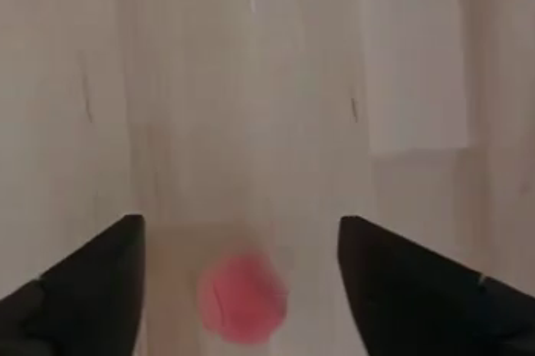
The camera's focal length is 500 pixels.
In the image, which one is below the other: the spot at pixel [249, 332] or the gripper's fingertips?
the spot at pixel [249, 332]
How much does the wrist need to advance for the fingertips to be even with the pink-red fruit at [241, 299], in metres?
approximately 0.049 metres
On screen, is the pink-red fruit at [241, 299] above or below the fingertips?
below
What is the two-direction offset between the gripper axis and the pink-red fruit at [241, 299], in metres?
right by 0.004 metres; down by 0.050 metres
